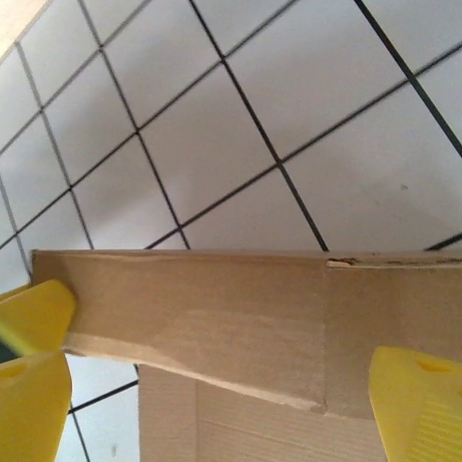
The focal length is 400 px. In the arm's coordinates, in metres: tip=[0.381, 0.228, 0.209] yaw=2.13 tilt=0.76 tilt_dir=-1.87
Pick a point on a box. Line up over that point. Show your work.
Box: at (253, 344)
Spot straight below the gripper: (278, 342)
Error right in the image ≈ -0.009 m
Error up in the image ≈ -0.001 m
Image right, in the arm's axes = (cos(yaw), sin(yaw)) = (cos(2.13), sin(2.13)) = (-0.531, 0.848)
Image up, in the arm's axes = (-sin(yaw), cos(yaw)) = (-0.848, -0.531)
Move = error right · image right + error up · image up = -0.009 · (-0.531, 0.848) + (-0.001) · (-0.848, -0.531) = (0.006, -0.007) m
New position = tip + move = (0.381, 0.228) + (0.006, -0.007) = (0.387, 0.221) m
Distance to move = √(0.006² + (-0.007)²) = 0.009 m
Lined up already (within 0.02 m)? 0.009 < 0.02, so yes
